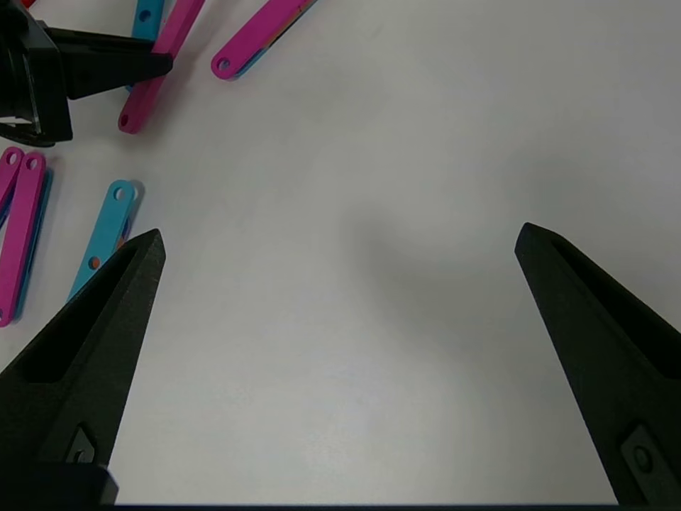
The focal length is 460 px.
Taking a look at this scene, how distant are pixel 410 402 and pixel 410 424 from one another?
12 millimetres

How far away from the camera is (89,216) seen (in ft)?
1.047

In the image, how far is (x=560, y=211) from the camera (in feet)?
0.874

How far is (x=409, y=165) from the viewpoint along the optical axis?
0.285 meters

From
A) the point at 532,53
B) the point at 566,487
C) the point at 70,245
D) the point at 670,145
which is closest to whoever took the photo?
the point at 566,487

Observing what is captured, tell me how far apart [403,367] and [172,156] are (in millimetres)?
209

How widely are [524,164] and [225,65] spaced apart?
20.4 cm

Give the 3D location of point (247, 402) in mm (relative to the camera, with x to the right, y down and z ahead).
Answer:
(-57, 89, 277)

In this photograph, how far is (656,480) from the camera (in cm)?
7.5

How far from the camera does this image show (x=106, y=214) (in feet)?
0.994

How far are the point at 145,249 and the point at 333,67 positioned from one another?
23.2 cm

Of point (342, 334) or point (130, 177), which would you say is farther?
point (130, 177)

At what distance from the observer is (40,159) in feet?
1.052

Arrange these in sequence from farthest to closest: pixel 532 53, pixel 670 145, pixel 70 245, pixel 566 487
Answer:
pixel 70 245 > pixel 532 53 > pixel 670 145 > pixel 566 487

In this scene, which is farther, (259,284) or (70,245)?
(70,245)

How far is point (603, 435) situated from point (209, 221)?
25.8 centimetres

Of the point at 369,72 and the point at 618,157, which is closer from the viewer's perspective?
the point at 618,157

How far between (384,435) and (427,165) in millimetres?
159

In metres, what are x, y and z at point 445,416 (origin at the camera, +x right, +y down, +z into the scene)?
(0.057, 0.088, 0.257)

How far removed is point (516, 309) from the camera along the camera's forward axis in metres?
0.261

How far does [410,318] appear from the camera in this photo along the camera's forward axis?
26.9cm

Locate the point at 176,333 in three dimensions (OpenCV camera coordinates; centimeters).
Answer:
(-10.6, 5.1, 29.2)

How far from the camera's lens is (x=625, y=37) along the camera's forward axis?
0.277m
